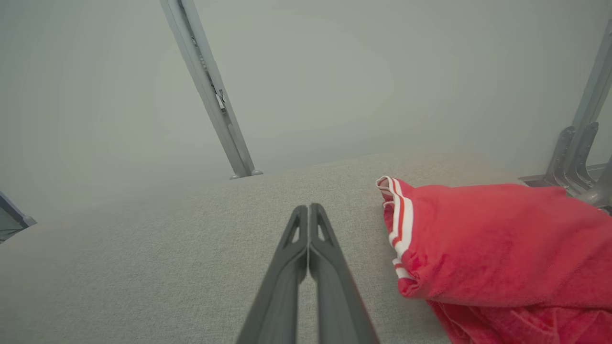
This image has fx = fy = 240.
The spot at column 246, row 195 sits 0.410 m from the camera.
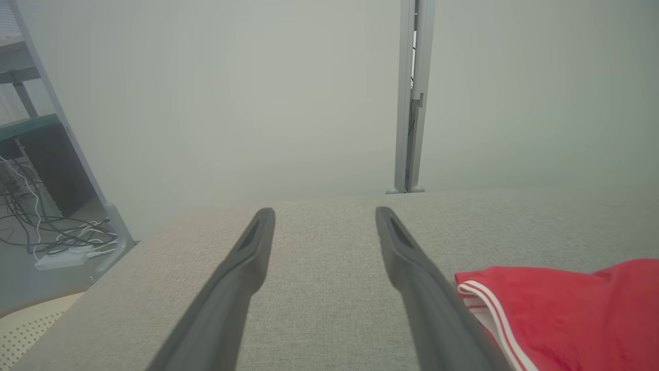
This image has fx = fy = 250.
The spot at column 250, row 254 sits 0.078 m from the camera.
